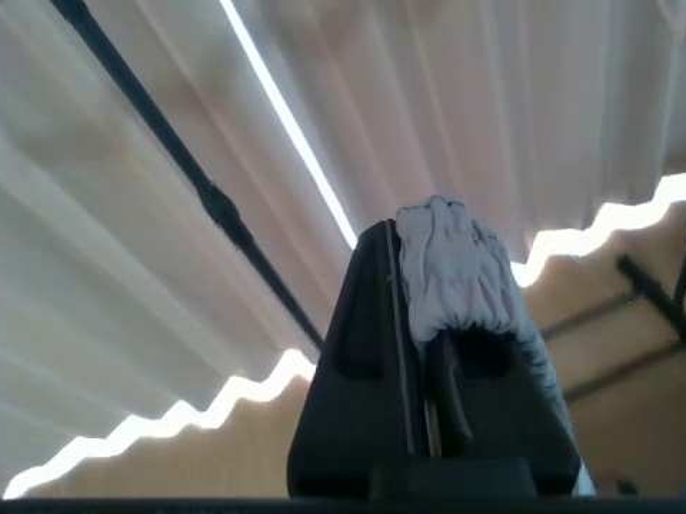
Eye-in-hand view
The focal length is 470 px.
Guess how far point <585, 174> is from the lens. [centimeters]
Depth: 110.9 centimeters.
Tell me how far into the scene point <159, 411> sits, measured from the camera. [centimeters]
I'd estimate 139.6 centimeters.
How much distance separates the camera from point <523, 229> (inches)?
That's 47.2 inches.
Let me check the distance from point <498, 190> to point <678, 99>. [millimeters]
Roughly 441 millimeters in a straight line.
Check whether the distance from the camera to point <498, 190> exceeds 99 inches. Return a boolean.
False
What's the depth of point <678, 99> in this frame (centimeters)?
Maybe 99.8 centimeters.
